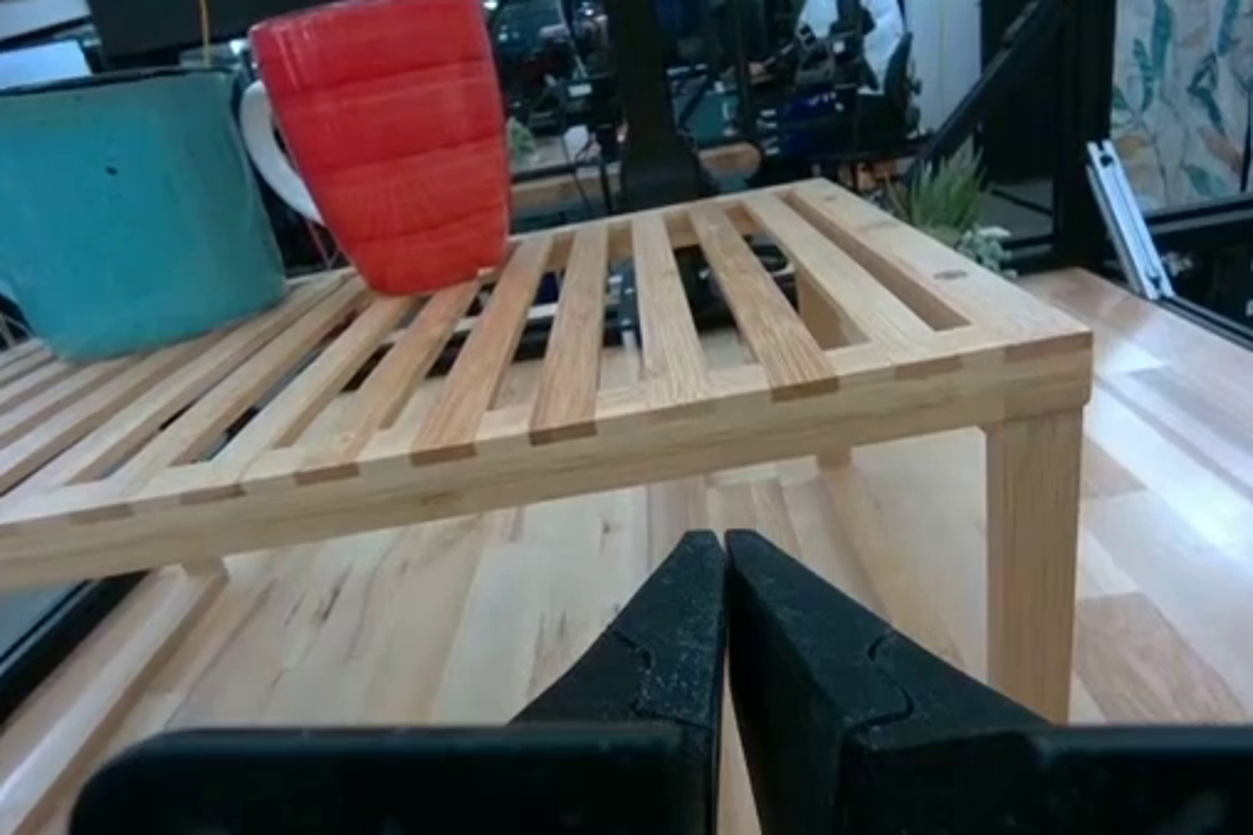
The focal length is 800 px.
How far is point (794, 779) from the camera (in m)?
0.073
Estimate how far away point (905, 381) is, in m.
0.190
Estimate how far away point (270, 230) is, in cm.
35.8
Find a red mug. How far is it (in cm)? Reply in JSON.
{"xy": [376, 90], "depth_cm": 30.6}
